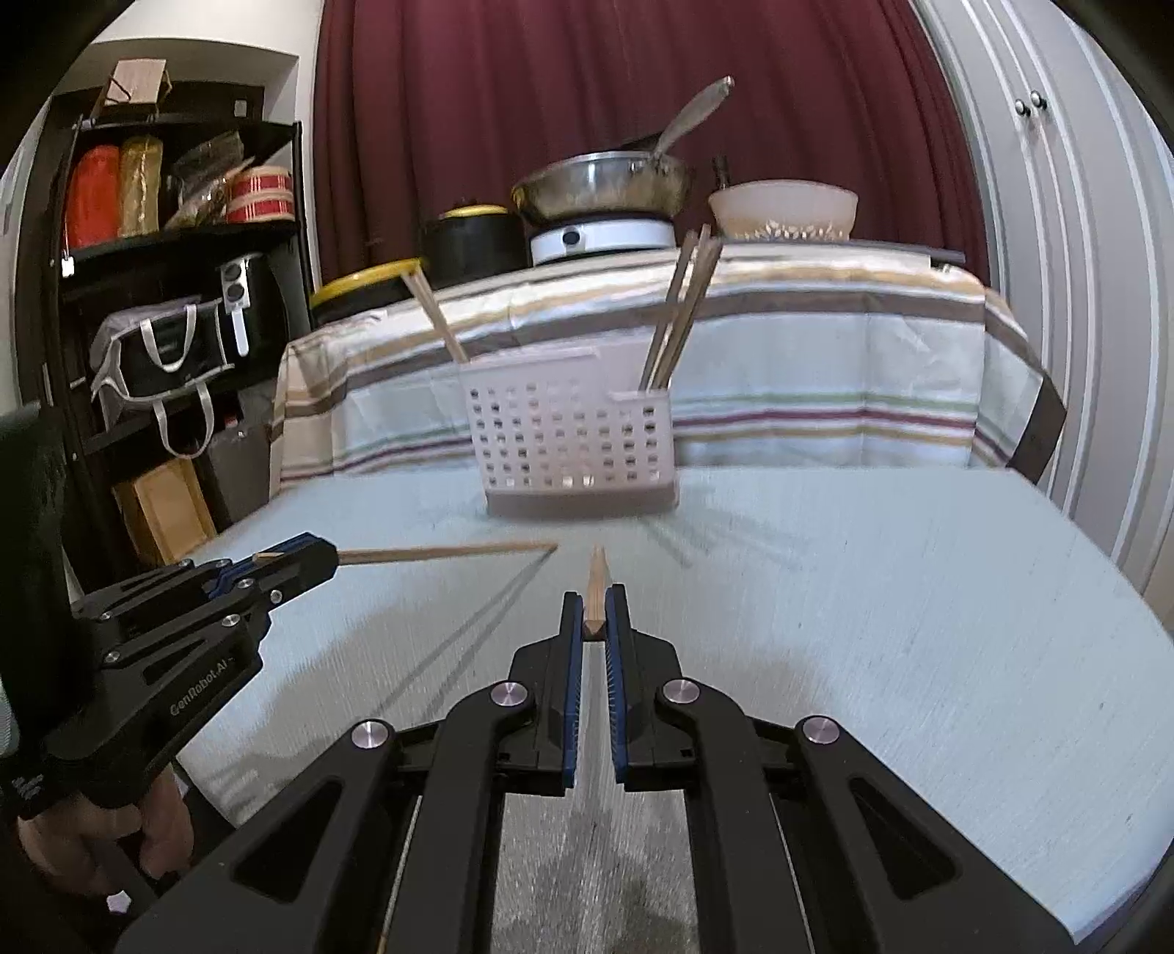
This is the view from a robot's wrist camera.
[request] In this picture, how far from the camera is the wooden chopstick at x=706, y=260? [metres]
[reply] 0.255 metres.
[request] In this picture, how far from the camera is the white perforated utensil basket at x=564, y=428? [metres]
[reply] 0.370 metres.
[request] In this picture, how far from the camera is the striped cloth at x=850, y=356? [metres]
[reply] 0.445 metres.
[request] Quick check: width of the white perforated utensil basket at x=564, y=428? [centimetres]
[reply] 17.8 centimetres.
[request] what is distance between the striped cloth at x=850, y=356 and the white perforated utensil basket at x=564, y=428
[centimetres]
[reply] 35.0 centimetres.
